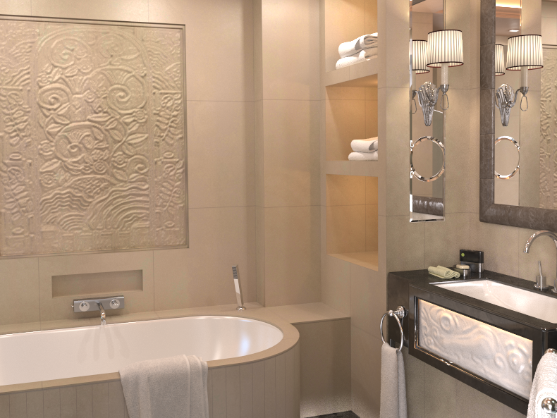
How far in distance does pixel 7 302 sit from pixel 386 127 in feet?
7.32

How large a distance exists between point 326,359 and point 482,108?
158cm

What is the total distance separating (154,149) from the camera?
11.9 feet

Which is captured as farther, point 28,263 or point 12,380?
point 28,263

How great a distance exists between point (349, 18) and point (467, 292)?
1.77 meters

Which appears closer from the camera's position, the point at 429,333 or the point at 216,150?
the point at 429,333

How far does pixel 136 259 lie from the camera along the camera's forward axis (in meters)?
3.62

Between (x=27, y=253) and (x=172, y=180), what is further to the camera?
(x=172, y=180)

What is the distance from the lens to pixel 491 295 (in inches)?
118

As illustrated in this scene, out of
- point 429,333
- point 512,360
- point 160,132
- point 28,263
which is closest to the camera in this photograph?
point 512,360

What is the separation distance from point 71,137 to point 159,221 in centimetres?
70

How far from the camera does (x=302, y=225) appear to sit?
3826 millimetres

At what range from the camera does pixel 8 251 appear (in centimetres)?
338

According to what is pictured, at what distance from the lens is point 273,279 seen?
3783 millimetres

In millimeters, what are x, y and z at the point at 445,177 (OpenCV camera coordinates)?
(861, -161, 3268)

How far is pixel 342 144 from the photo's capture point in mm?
3797

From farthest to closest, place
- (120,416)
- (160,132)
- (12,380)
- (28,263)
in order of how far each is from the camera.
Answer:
(160,132) > (28,263) > (12,380) > (120,416)

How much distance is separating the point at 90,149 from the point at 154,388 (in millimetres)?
1515

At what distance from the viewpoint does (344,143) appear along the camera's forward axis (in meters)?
3.80

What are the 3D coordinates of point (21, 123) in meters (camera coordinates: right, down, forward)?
(-1.41, -0.47, 3.35)

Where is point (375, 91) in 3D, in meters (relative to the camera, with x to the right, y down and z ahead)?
(0.59, -0.72, 3.85)

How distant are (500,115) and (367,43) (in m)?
0.78

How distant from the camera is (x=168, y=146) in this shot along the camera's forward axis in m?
3.66
